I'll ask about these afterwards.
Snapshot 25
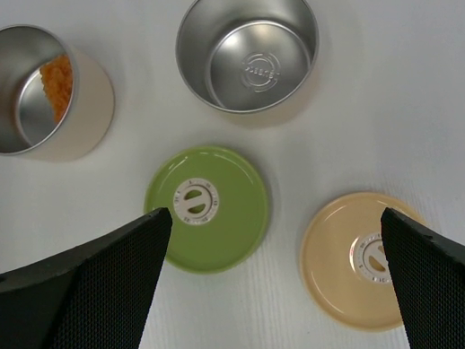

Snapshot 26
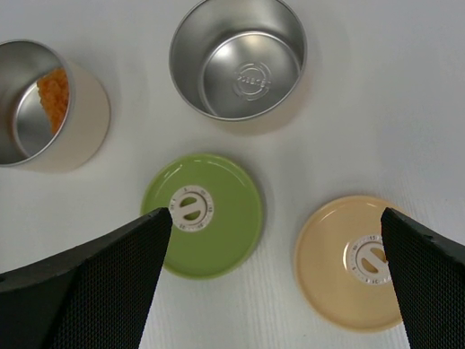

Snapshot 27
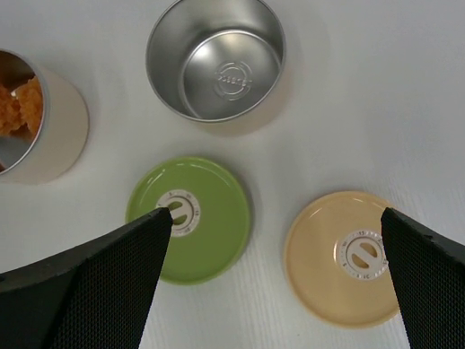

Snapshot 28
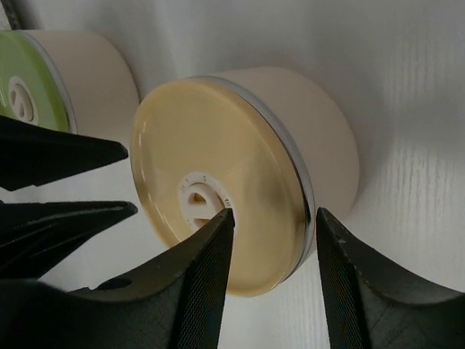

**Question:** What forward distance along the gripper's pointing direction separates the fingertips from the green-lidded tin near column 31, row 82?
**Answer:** 5.2 in

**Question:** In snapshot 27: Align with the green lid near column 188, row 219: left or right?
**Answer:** left

